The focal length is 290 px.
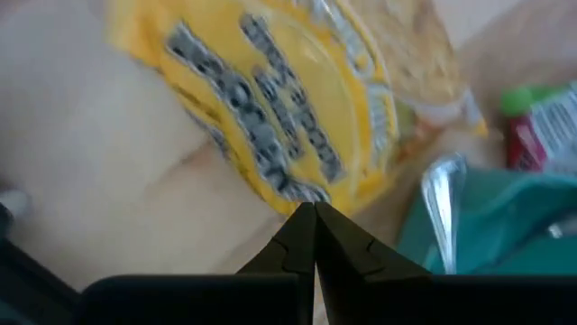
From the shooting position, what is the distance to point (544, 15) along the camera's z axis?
0.180m

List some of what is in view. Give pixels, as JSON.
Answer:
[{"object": "yellow packet", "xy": [288, 99]}]

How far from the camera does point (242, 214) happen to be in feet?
0.536

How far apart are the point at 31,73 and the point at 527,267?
0.265m

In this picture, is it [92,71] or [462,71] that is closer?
[92,71]

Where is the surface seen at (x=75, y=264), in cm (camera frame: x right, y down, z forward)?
(-11.0, 5.1, 14.8)

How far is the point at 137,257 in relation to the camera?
0.155 metres

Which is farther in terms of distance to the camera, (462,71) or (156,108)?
(462,71)

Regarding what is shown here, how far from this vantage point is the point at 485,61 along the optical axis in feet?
0.583

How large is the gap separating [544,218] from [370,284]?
0.529 feet

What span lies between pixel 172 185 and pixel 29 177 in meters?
0.062

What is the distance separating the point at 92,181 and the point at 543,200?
225 mm

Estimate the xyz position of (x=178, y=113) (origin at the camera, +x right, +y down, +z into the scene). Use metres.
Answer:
(-0.055, -0.025, 0.143)

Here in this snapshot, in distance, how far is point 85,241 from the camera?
0.481ft

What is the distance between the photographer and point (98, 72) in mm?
130

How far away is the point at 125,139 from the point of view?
14.0 centimetres

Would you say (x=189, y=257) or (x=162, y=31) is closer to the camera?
(x=162, y=31)

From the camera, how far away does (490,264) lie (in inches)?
6.79
